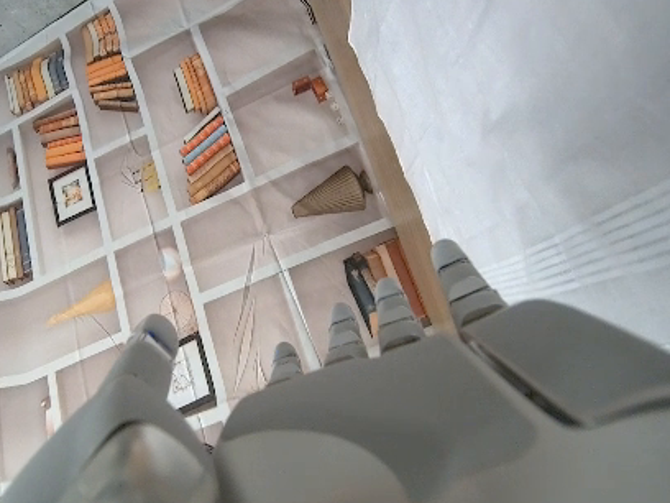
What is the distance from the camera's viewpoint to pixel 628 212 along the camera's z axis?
0.187m

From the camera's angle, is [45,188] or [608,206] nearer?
[608,206]

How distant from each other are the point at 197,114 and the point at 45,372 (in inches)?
20.36

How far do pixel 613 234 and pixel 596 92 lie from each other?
0.060 metres

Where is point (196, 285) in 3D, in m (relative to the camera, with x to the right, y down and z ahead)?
(-0.237, 0.052, 0.583)

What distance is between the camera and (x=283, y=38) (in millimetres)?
702

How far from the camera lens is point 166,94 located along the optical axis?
2.271 ft

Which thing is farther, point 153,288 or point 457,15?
point 153,288

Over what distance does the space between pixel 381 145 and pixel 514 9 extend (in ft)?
1.083

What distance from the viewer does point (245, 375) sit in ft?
1.771

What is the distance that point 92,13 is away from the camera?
76.8 centimetres

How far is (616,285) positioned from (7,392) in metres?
0.829

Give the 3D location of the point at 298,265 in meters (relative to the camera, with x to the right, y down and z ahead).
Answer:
(-0.063, 0.021, 0.588)

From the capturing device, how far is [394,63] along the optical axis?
1.253 ft

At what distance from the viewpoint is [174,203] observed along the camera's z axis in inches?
24.69

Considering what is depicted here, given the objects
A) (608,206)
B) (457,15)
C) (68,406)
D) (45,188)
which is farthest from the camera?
(45,188)

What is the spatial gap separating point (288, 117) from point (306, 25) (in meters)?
0.175

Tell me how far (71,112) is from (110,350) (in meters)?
0.484

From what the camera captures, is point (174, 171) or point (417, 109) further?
point (174, 171)

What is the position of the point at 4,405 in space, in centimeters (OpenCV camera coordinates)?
(-59.2, 25.3, 54.1)

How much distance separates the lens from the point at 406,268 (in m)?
0.589

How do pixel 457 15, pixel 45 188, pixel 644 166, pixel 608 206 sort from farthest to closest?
pixel 45 188 > pixel 457 15 > pixel 608 206 > pixel 644 166

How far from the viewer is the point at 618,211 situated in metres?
0.192
